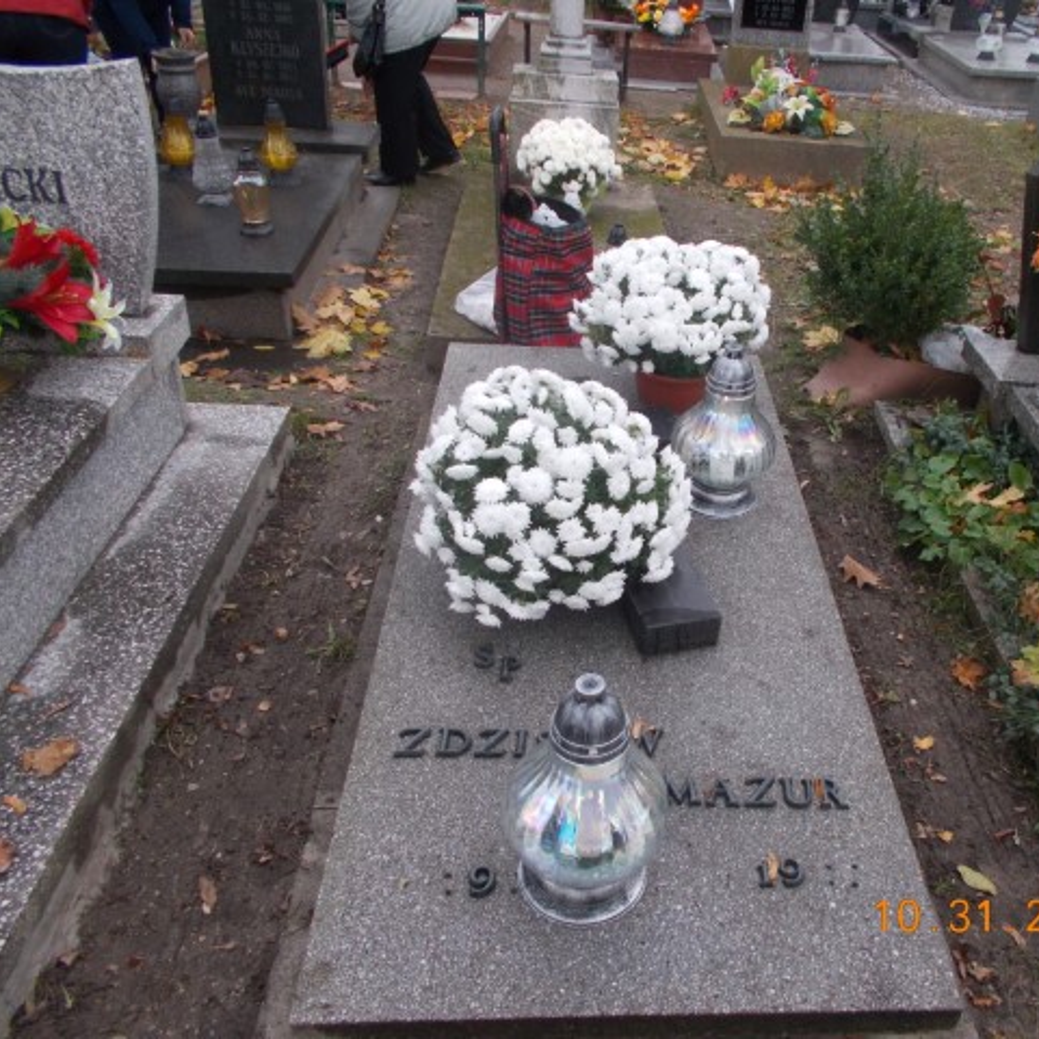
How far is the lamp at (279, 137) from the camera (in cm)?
389.7
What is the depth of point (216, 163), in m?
3.63
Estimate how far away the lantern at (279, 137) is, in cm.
389.7
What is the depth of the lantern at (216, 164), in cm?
368.9
